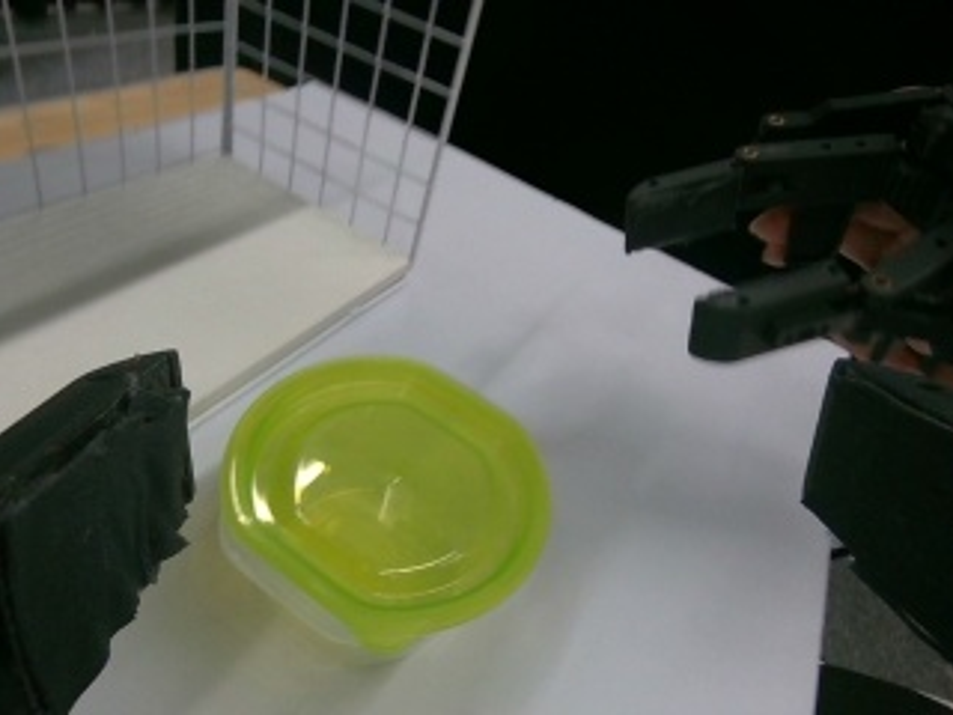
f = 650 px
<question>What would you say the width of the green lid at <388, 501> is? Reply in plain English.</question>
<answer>It measures about 100 millimetres.</answer>
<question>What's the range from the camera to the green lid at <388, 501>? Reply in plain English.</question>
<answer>Close to 208 millimetres.</answer>
